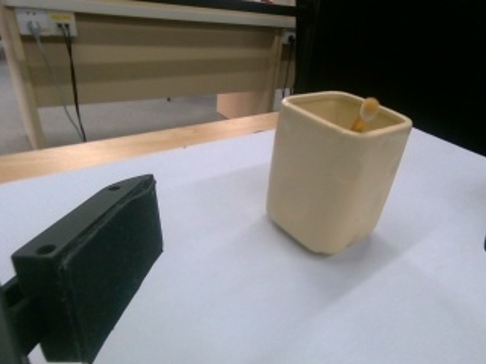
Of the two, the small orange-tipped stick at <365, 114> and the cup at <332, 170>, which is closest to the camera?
The cup is closer to the camera.

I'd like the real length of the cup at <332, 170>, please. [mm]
Best guess, 140 mm.

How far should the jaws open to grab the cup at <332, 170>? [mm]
Approximately 98 mm.

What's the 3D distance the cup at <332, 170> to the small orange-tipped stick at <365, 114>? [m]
Looks like 0.073 m.

